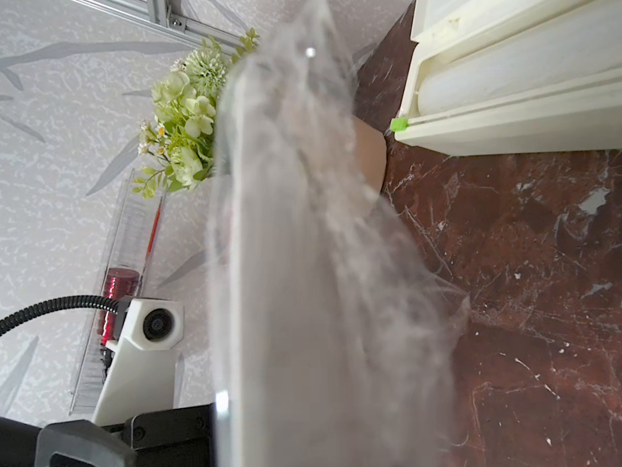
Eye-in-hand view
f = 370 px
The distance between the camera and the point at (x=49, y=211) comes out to 27.7 inches.
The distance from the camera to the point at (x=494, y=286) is 12.4 inches.
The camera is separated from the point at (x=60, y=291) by 27.3 inches.
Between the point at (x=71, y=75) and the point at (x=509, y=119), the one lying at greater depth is the point at (x=71, y=75).
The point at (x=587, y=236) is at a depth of 9.4 inches.
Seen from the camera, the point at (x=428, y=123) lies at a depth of 12.7 inches.
